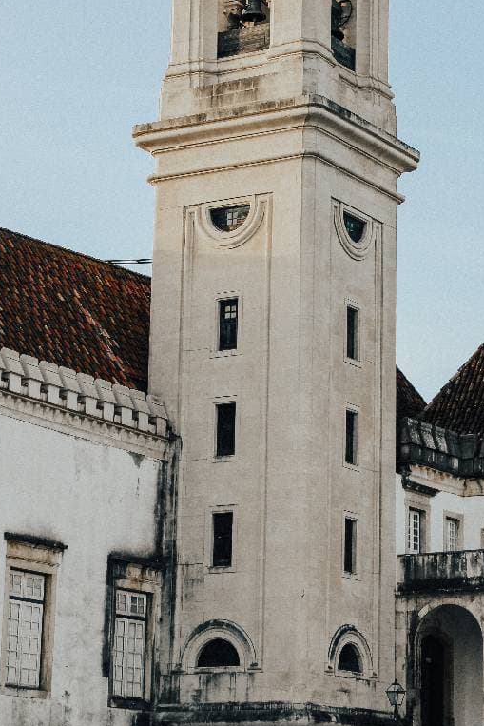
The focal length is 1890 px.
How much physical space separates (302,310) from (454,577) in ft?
22.4

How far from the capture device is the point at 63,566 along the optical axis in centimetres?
3783

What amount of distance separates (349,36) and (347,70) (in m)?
1.54

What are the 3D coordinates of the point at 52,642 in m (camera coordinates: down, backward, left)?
(5.43, -37.31, 3.68)

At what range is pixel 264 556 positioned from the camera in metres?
39.9

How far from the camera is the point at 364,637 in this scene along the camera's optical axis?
41.3 m

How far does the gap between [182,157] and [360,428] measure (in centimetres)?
739

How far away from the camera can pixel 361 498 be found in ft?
137

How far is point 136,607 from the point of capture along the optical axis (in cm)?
4022

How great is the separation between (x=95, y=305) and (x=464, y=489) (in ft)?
32.9

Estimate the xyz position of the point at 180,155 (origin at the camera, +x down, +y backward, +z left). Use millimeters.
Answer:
(-4730, -43156, 1414)

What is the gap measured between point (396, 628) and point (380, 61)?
13.2 m

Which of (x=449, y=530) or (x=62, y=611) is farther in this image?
(x=449, y=530)

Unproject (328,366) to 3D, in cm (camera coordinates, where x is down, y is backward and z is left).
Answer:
(8, -4104, -187)

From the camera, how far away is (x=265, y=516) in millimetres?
40068

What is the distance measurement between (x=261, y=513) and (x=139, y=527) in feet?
8.57

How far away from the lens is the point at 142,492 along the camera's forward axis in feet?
133

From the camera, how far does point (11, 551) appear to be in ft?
120

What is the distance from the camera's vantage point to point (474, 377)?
1901 inches

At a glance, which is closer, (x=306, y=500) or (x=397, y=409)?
(x=306, y=500)
